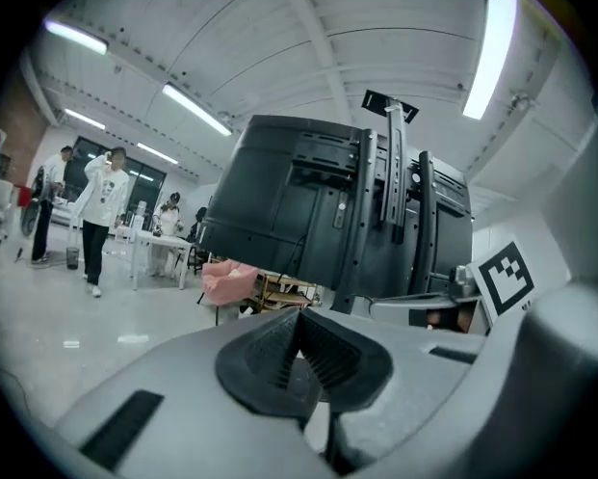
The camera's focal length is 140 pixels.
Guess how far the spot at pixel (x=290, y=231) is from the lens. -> 0.46 m.
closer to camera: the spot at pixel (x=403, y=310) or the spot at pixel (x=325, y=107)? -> The spot at pixel (x=403, y=310).
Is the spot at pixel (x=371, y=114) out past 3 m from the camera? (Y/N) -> N.
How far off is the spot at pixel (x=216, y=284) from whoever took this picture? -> 1.48 m.
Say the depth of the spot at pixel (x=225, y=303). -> 1.57 m.
